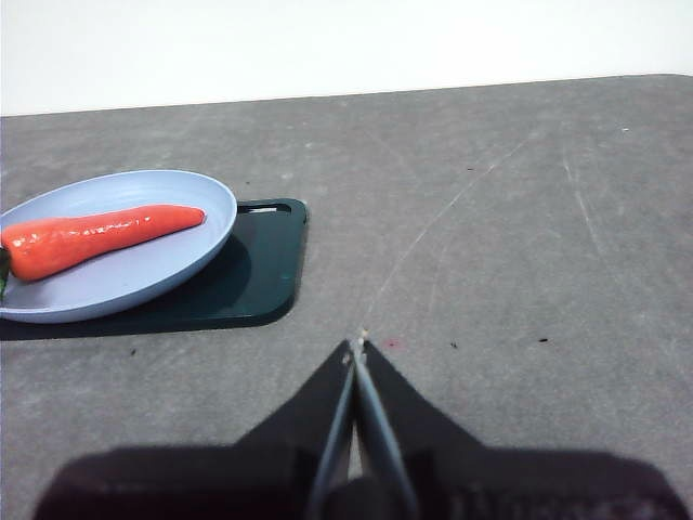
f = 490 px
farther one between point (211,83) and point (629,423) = Point (211,83).
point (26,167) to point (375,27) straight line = 0.476 m.
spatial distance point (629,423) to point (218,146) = 0.506 m.
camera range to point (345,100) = 0.709 m.
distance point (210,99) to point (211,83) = 0.023 m.
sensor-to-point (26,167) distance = 0.570 m.
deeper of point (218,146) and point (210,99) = Point (210,99).
